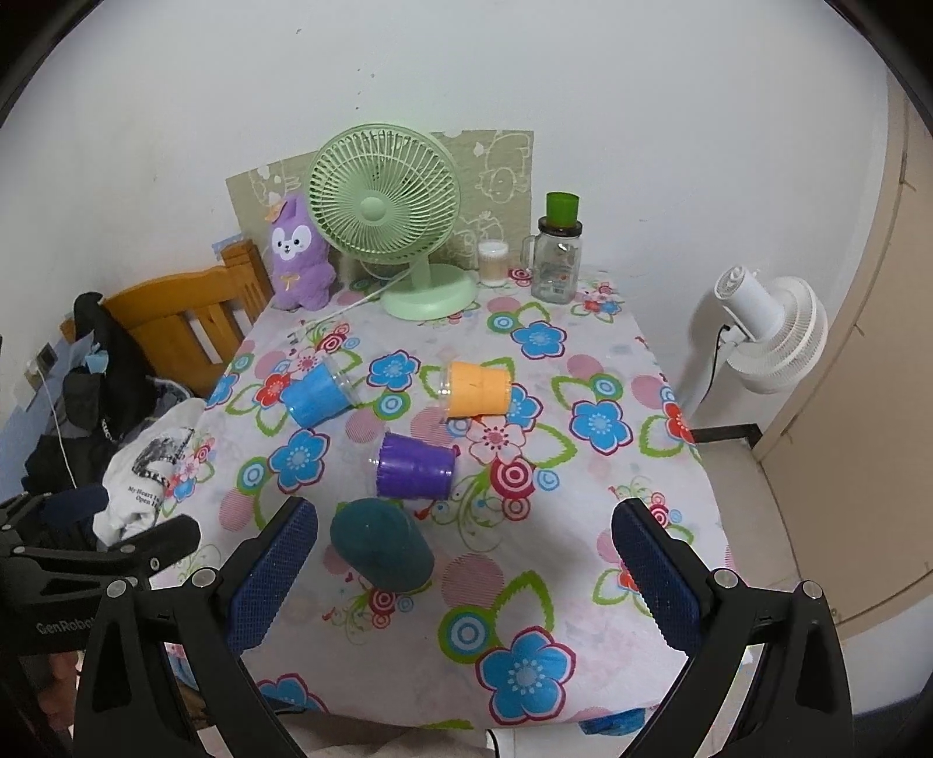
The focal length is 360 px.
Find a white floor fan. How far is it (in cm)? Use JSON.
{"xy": [765, 343], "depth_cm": 54.6}
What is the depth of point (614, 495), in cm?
35.3
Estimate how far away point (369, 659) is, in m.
0.254
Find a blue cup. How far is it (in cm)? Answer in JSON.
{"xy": [322, 396], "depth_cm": 40.9}
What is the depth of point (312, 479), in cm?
38.8
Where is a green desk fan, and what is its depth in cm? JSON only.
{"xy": [383, 188], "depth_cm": 38.0}
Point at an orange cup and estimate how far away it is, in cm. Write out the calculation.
Position in the image: (471, 390)
Endpoints: (440, 389), (510, 389)
Size in pixels = 510 - 440 = 70 px
Real size: about 7.9 cm
Distance from the camera = focal length * real size / size in pixels = 360 * 7.9 / 70 = 40.6 cm
